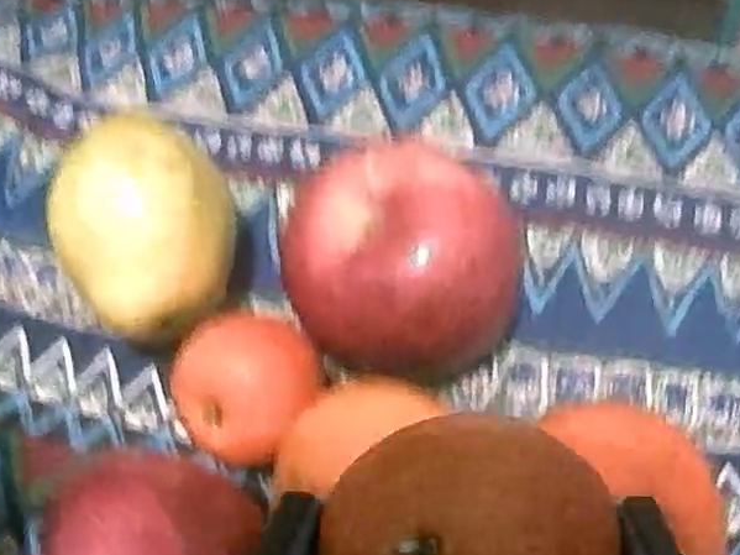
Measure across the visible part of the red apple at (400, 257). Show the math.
Real span ≈ 7.0 cm
Opposite edges: (280, 242), (519, 273)
Apparent span = sqrt((519 - 280)^2 + (273 - 242)^2) = 241 px
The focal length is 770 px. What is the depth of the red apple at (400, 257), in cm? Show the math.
Depth = focal length * real span / apparent span = 770 * 7.0 / 241 = 22.4 cm
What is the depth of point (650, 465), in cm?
18.2
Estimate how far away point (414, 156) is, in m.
0.218
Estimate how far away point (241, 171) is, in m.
0.287
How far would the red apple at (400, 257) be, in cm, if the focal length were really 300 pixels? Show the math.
Depth = focal length * real span / apparent span = 300 * 7.0 / 241 = 8.7 cm
